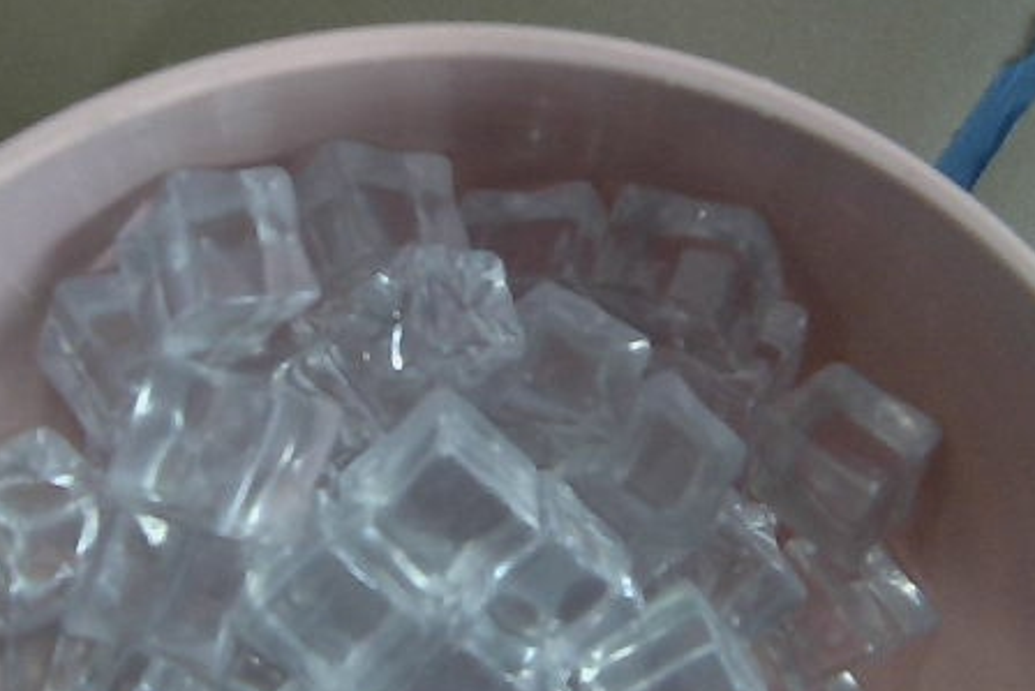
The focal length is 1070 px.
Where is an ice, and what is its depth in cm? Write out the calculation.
Location: (24, 498)
Opposite edges: (20, 437), (20, 608)
Apparent size = 608 - 437 = 171 px
Actual size ≈ 2.7 cm
Distance from the camera = focal length × actual size / apparent size = 1070 × 2.7 / 171 = 16.9 cm
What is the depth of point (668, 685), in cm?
17.0
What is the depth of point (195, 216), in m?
0.155
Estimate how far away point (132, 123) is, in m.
0.119
